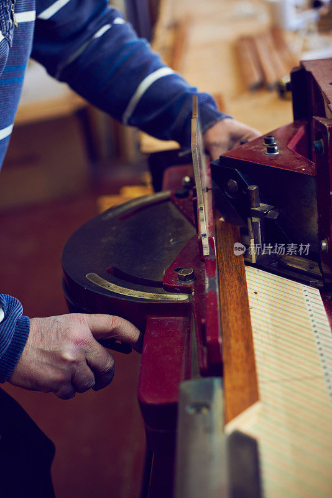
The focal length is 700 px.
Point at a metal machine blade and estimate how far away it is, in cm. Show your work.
Position in the image: (199, 175)
Edge pixels: (194, 95), (205, 254)
Size in pixels = sqrt((205 - 194)^2 + (254 - 95)^2) = 159 px
Actual size ≈ 18.1 cm
Distance = focal length * actual size / size in pixels = 700 * 18.1 / 159 = 79.7 cm
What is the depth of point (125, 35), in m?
1.13
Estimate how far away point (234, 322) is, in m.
0.74
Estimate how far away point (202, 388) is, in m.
0.67
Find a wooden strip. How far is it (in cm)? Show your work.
Position in the image: (234, 325)
Edge pixels: (227, 223), (242, 411)
Size in pixels = sqrt((242 - 227)^2 + (411 - 223)^2) = 189 px
Actual size ≈ 19.9 cm
Distance = focal length * actual size / size in pixels = 700 * 19.9 / 189 = 73.7 cm
